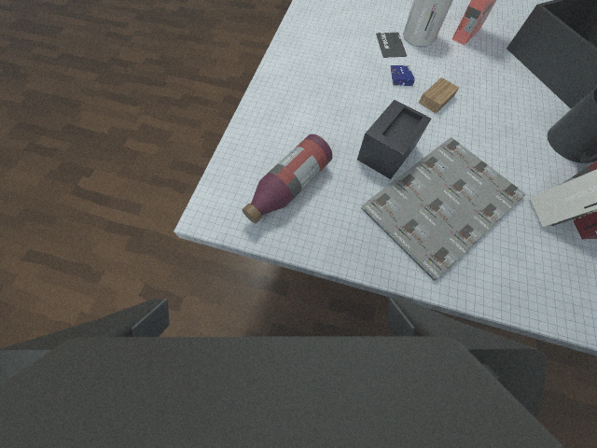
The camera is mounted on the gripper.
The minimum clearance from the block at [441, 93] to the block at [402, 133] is 10 cm.
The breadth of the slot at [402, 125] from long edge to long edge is 3 cm.
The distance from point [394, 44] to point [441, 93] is 19 cm.
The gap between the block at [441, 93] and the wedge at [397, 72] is 4 cm.
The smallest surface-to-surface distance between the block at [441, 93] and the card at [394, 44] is 10 cm.
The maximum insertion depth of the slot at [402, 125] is 1 cm.
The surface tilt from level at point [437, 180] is 0°.
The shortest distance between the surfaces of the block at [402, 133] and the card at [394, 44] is 20 cm.
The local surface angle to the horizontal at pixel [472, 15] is 89°.
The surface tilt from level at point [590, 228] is 90°.
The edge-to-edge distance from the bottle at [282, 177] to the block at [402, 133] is 5 cm.
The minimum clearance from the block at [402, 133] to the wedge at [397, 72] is 12 cm.
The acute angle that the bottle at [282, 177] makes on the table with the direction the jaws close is 49°.
